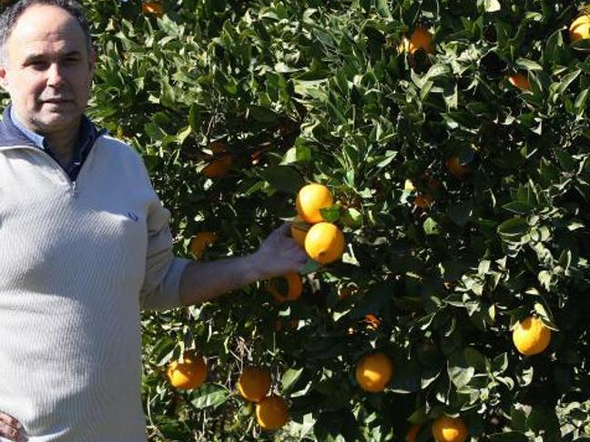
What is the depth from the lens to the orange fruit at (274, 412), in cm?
492.5
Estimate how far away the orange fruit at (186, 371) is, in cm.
493.4
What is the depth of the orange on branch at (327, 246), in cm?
376.1
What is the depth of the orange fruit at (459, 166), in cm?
414.5
